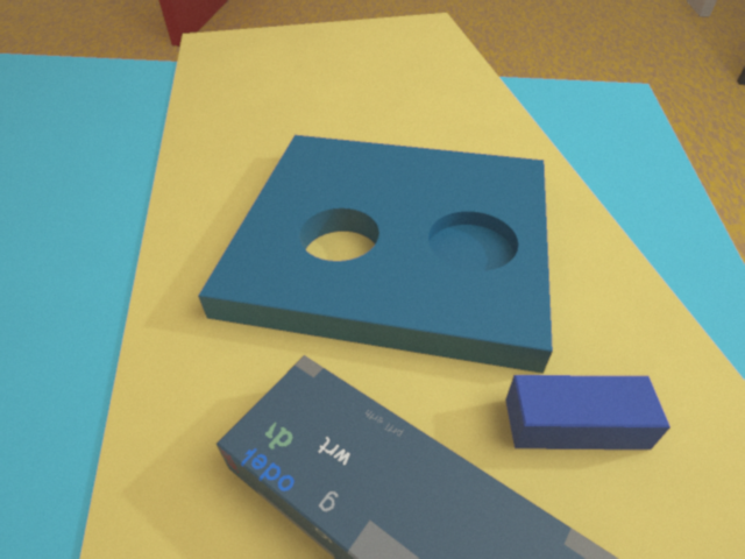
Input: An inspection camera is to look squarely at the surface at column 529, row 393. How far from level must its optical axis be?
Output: 90 degrees.
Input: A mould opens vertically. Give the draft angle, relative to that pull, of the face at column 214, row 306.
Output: 0 degrees.
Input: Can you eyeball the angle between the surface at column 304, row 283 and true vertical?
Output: 90 degrees.
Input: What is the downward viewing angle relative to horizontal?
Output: 46 degrees.
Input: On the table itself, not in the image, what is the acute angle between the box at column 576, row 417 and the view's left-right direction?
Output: 1 degree.
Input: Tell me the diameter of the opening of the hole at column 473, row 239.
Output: 5.3 cm.
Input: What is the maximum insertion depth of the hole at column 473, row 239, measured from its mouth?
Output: 1.1 cm.
